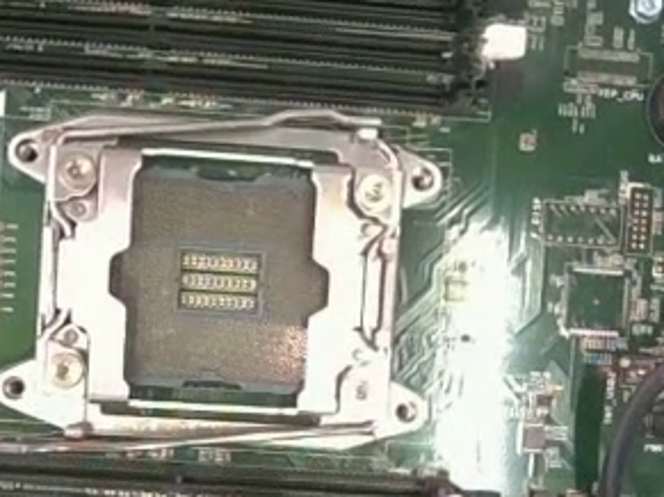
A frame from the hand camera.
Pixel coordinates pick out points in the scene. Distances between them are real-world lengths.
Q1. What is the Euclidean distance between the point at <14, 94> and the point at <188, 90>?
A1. 0.041 m

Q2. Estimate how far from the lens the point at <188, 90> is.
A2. 0.215 m

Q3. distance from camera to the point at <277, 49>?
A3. 0.219 m

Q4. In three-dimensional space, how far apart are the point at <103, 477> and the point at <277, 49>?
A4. 0.109 m

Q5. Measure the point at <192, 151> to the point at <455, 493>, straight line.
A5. 0.100 m

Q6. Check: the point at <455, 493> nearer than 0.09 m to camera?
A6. nope

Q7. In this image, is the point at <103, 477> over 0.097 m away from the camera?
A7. yep

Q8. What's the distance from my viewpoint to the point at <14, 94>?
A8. 0.211 m

